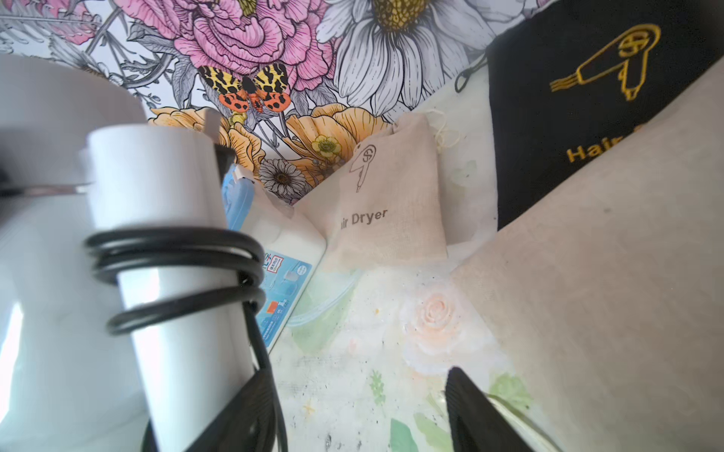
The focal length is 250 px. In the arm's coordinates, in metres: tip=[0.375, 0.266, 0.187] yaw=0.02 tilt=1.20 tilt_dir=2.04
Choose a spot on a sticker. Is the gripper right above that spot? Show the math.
Sticker: pixel (285, 270)
Going straight down, the gripper lands at: (524, 391)
Error right in the image ≈ -0.303 m
Error up in the image ≈ 0.168 m
Image right, in the arm's axes = (cos(yaw), sin(yaw)) = (cos(0.02), sin(0.02)) = (1.000, 0.020)
Image up, in the arm's axes = (-sin(yaw), cos(yaw)) = (-0.020, 1.000)
Move = error right × image right + error up × image up = -0.303 × (1.000, 0.020) + 0.168 × (-0.020, 1.000) = (-0.306, 0.162) m
Goal = tip + move = (0.375, 0.266) + (-0.306, 0.162) = (0.069, 0.428) m
Distance to move = √((-0.306)² + 0.162²) = 0.346 m
Lined up (within 0.02 m)? 0.346 ≥ 0.02, so no
